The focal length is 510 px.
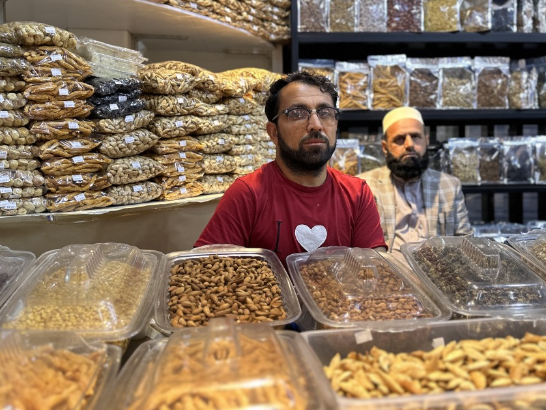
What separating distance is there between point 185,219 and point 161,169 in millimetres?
282

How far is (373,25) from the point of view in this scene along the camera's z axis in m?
3.23

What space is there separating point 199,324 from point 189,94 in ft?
5.60

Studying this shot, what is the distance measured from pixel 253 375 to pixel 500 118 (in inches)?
120

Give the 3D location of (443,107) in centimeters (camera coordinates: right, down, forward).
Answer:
(112, -64, 327)

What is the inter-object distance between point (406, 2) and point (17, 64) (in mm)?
2369

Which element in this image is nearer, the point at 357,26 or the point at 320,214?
the point at 320,214

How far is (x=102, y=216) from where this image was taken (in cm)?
225

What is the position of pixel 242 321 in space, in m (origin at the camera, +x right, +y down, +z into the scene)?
(-0.07, 0.25, 1.13)

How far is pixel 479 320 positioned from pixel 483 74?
2645 mm

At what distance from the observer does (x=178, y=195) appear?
2.57m

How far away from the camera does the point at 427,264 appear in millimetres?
1394

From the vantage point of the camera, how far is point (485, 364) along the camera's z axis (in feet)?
2.83

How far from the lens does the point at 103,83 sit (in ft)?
7.24

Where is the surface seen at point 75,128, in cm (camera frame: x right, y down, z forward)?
(-81, -32, 213)

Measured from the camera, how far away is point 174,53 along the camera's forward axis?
145 inches

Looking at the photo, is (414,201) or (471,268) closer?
(471,268)

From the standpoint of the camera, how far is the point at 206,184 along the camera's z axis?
2.72m

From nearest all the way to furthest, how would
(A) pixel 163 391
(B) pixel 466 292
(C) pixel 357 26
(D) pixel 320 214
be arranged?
(A) pixel 163 391, (B) pixel 466 292, (D) pixel 320 214, (C) pixel 357 26

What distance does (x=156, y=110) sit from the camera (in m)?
2.47

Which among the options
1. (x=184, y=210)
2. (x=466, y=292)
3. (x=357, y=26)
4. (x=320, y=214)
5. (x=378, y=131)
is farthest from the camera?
(x=378, y=131)

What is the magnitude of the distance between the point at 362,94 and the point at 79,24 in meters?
1.74

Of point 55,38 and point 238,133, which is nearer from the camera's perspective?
point 55,38
